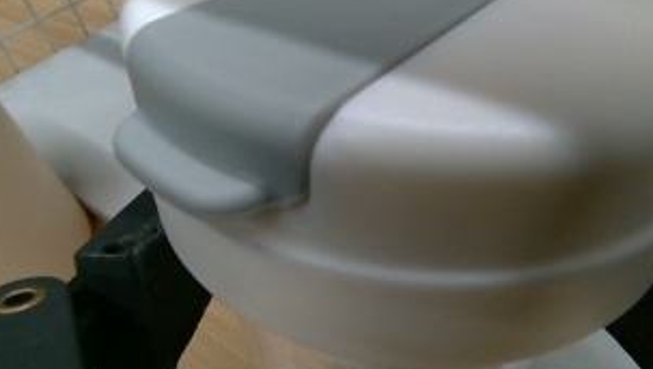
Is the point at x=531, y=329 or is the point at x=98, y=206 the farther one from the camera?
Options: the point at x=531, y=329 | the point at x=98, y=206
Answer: the point at x=98, y=206
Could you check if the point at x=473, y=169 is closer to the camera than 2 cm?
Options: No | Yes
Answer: No
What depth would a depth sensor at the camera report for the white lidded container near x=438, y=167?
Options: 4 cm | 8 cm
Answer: 4 cm
